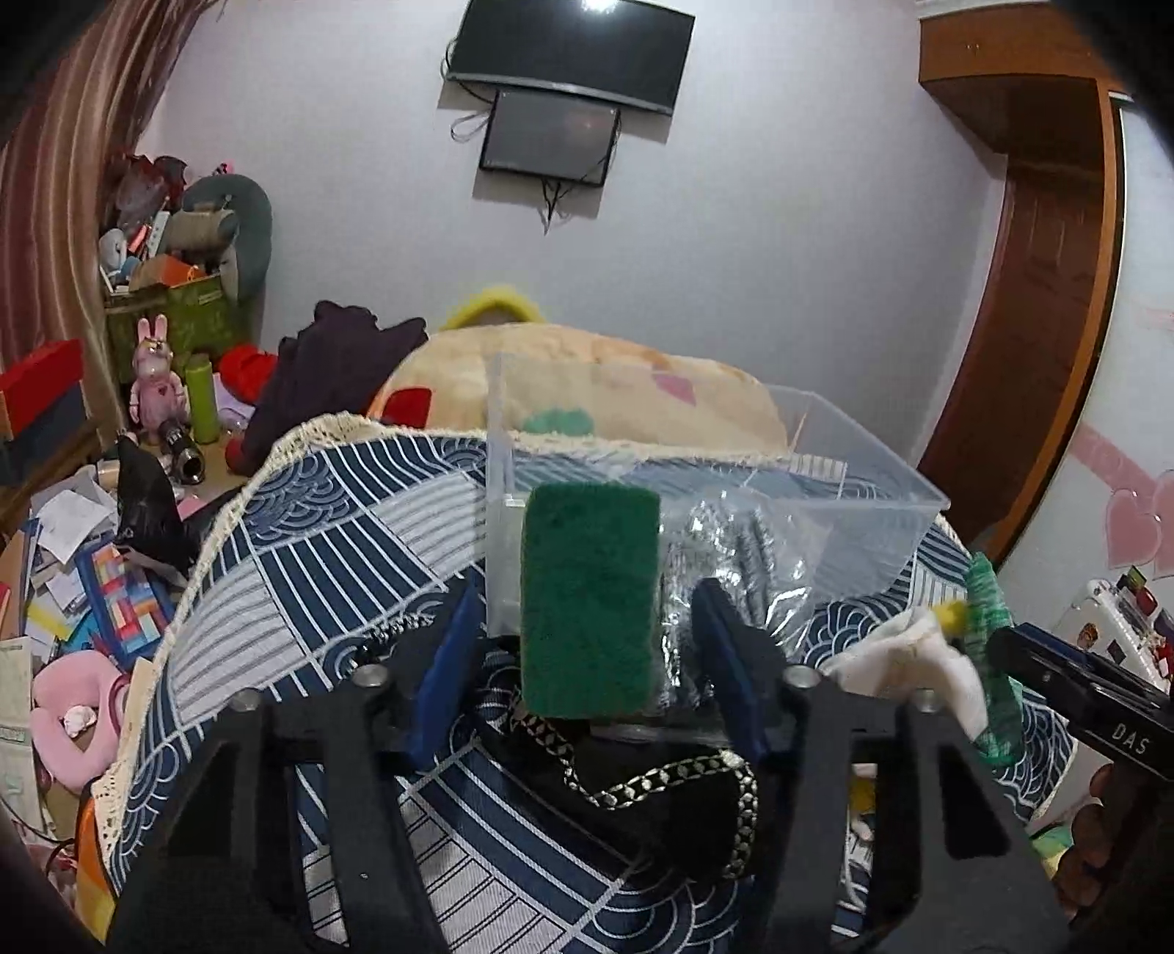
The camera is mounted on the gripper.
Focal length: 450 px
Question: I'd like to know the width of the green sponge located at 588,538. Give it in metres. Answer in a sentence.
Answer: In reality, the green sponge located at 588,538 is 0.034 m wide.

Question: Camera-wise, the blue patterned cloth or the green sponge located at 588,538, which is closer? Answer in a sentence.
Answer: Between the blue patterned cloth and the green sponge located at 588,538, the one closer to the camera is the green sponge.

Question: how far is it the green sponge located at 588,538 to the blue patterned cloth located at 360,534
Give it in metres. Answer in a sentence.
Answer: The real-world distance between the green sponge located at 588,538 and the blue patterned cloth located at 360,534 is approximately 0.165 m.

